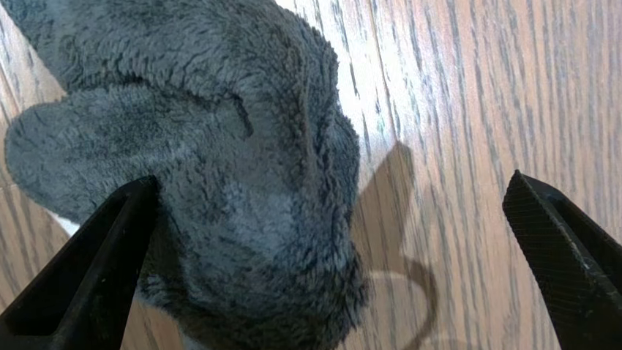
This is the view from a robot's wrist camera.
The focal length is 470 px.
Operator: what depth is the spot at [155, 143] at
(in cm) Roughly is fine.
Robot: 12
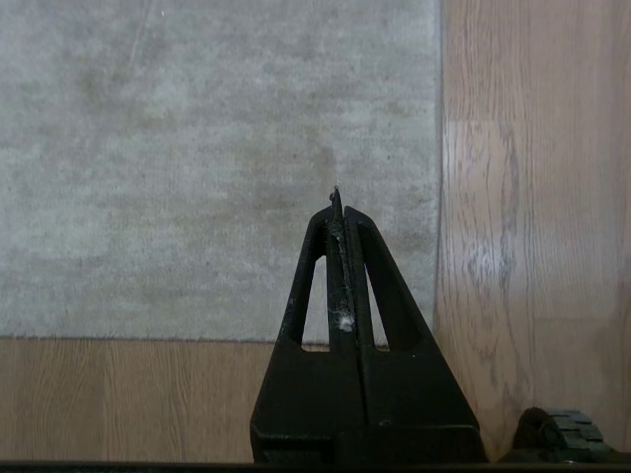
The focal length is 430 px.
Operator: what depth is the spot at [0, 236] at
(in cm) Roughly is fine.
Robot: 62
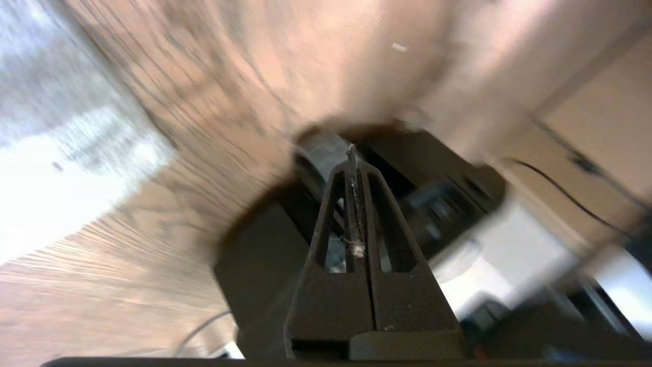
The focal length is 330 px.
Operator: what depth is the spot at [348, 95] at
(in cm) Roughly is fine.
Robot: 49
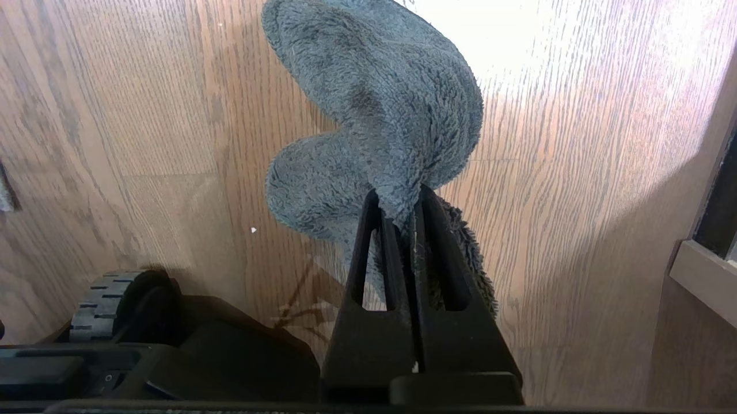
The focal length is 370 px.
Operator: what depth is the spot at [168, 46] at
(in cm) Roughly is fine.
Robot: 41
